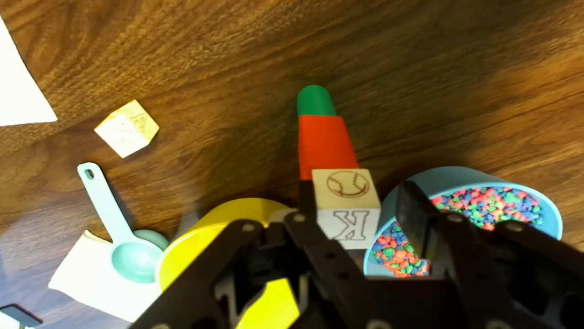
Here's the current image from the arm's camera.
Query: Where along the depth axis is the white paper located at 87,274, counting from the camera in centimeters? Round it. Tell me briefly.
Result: 39 cm, roughly.
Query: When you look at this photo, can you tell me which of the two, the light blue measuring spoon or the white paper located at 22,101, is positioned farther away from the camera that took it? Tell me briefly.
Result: The light blue measuring spoon sits farther back.
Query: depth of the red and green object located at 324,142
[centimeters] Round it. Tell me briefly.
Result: 20 cm.
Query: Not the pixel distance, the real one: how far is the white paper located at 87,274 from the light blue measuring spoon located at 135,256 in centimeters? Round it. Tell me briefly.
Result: They're about 9 cm apart.
